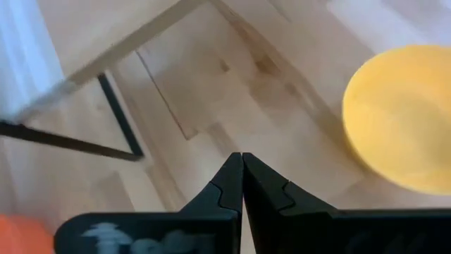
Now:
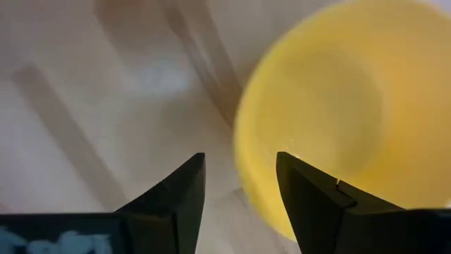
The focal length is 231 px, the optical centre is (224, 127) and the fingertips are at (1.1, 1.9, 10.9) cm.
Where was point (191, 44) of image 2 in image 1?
[301, 98]
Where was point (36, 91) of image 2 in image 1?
[219, 135]
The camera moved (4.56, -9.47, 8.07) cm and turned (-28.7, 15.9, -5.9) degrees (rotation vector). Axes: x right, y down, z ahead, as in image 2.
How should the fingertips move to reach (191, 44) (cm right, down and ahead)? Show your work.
In image 1: (301, 98)
Lens distortion: small
With the camera's turn undone = (301, 98) rotated by (28.7, -15.9, 5.9) degrees = (251, -27)
Disparity in y = -27 - 44 = -71 px
Pixels from centre = -27 - 127 = -154 px
Depth = (focal length · move down - pixels from centre · move ahead) / disparity = (231 · (-9.47) - (-154) · 8.07) / (-71) = (-2187.57 - (-1242.78)) / (-71) = -944.79 / (-71) = 13.3 cm
Right of the camera = (x - centre x) · depth / focal length = (191 - 224) · 13.3 / 231 = -1.9 cm
Down from the camera = (y - centre y) · depth / focal length = (44 - 127) · 13.3 / 231 = -4.8 cm
Offset = (right, down, depth) - fingertips = (-1.9, -4.8, 13.3) - (1.1, 1.9, 10.9) = (-3.0, -6.7, 2.4) cm
Between the fingers? no
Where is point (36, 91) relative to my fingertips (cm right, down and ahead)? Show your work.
In image 1: (219, 135)
Lens distortion: small
With the camera's turn undone = (219, 135) rotated by (28.7, -15.9, 5.9) degrees = (152, 3)
Disparity in x = 152 - 36 = 116 px
Pixels from centre = 152 - 224 = -72 px
Depth = (focal length · move right - pixels from centre · move ahead) / disparity = (231 · 4.56 - (-72) · 8.07) / 116 = (1053.36 - (-581.04)) / 116 = 1634.4 / 116 = 14.1 cm
Right of the camera = (x - centre x) · depth / focal length = (36 - 224) · 14.1 / 231 = -11.5 cm
Down from the camera = (y - centre y) · depth / focal length = (91 - 127) · 14.1 / 231 = -2.2 cm
Offset = (right, down, depth) - fingertips = (-11.5, -2.2, 14.1) - (1.1, 1.9, 10.9) = (-12.6, -4.1, 3.2) cm
Between the fingers? no
